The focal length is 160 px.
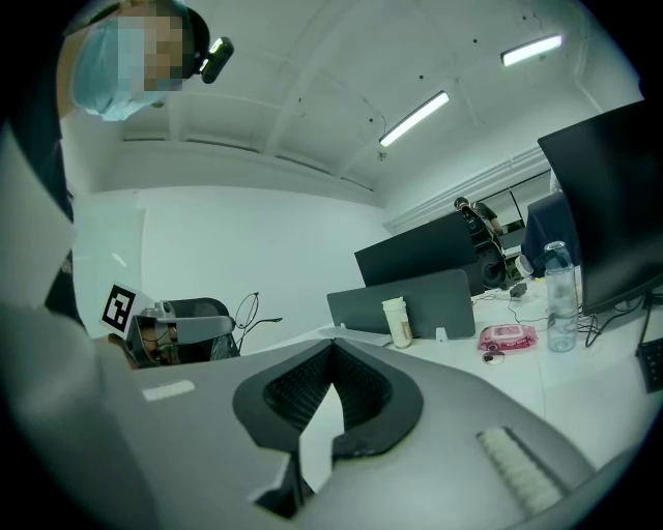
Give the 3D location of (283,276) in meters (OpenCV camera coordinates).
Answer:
(-0.592, 0.168, 1.799)

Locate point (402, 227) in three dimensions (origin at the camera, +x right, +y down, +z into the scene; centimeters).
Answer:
(159.0, -81.9, 337.1)

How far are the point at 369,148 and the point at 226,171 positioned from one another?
7.974ft

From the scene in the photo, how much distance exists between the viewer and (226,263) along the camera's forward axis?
1.473m

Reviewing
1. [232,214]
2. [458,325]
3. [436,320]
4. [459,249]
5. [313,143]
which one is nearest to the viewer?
[458,325]

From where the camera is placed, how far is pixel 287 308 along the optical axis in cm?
170.2

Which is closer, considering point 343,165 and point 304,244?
point 304,244

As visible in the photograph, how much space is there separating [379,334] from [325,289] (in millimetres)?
1449

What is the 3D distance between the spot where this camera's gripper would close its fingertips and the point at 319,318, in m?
1.893

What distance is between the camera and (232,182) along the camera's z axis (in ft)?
5.876

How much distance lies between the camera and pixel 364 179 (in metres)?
3.616

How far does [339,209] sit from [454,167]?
2.351 m

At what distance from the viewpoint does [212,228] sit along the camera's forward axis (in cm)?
148.6

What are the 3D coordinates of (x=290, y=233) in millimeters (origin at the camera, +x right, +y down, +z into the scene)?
(-574, -396, 2040)

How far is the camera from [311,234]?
2231mm

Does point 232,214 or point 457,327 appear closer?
point 457,327

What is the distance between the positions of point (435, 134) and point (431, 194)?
3.962 ft

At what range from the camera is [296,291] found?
6.012 ft

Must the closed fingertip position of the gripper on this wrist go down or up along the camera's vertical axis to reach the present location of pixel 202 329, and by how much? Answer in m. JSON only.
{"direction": "down", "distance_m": 0.031}

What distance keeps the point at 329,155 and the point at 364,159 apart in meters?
0.749

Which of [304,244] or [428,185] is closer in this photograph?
[304,244]

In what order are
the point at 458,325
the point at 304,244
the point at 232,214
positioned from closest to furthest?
the point at 458,325, the point at 232,214, the point at 304,244

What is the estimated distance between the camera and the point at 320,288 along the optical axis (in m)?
2.030

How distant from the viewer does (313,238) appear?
2224 mm

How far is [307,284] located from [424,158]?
3342 mm

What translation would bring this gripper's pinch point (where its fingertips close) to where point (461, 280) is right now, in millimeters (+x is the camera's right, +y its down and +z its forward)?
(415, 2, 307)

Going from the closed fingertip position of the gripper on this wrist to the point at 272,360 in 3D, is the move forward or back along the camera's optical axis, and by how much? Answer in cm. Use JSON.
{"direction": "back", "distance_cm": 4.2}
